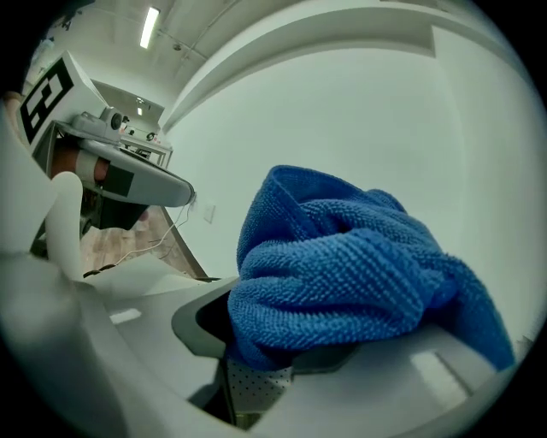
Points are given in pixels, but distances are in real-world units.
Could you work out the distance between the spot at x=249, y=182 and the spot at x=218, y=119? No need to be exact. Use a full sentence.
Answer: The real-world distance between the spot at x=249, y=182 and the spot at x=218, y=119 is approximately 68 cm.
Please compute the straight-line distance between the spot at x=170, y=184 and the spot at x=214, y=239. No need to be exact. Use a full sentence.
Answer: The straight-line distance between the spot at x=170, y=184 and the spot at x=214, y=239 is 52 cm.
Measure how far the spot at x=232, y=239 and the spot at x=303, y=163 are from each other. No need to be exact. Use a full sentence.
Answer: As the crow flies, the spot at x=232, y=239 to the spot at x=303, y=163 is 37 cm.
Please tell me the depth of the spot at x=232, y=239 as seen from the camera. No need to be exact. Use a full sentence.
Answer: Along the camera's viewing axis, the spot at x=232, y=239 is 48 cm out.
